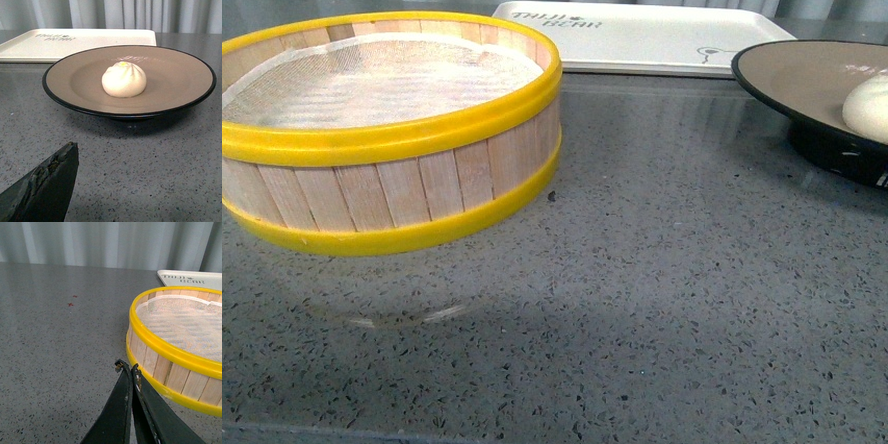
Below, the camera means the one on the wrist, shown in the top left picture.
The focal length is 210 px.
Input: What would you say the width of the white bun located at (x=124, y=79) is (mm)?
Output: 58 mm
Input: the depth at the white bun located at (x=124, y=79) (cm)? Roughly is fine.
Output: 26 cm
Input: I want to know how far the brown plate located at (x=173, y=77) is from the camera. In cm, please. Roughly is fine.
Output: 32 cm
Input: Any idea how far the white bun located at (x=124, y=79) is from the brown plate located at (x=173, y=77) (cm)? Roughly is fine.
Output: 9 cm
